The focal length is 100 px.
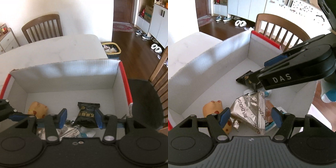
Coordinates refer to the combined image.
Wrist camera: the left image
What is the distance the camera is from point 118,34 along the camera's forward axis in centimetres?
189.5

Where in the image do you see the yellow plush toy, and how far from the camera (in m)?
[38,109], 0.203 m

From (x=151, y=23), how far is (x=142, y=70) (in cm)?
133.9

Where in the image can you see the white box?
(64, 75)

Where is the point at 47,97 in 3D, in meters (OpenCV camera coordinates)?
(-0.110, 0.040, 0.269)

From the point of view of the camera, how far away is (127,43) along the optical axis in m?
1.681

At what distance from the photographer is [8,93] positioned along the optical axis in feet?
0.611

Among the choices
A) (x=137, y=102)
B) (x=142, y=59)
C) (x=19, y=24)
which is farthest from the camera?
(x=142, y=59)

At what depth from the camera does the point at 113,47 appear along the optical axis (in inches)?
45.85

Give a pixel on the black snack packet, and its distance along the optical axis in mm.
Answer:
(87, 115), 197 mm

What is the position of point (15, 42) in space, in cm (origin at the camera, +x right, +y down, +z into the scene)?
(-93.1, -58.4, 98.8)

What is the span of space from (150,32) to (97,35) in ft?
5.218

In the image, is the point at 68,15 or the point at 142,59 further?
the point at 142,59

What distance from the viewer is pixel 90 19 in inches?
36.83

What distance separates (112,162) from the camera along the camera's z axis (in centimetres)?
3.4

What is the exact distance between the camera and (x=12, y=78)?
20.6 centimetres

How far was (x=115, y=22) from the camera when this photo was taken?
2.263m

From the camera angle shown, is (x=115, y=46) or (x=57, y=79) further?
(x=115, y=46)

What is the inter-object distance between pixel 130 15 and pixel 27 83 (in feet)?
10.302

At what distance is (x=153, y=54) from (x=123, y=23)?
4.736 ft
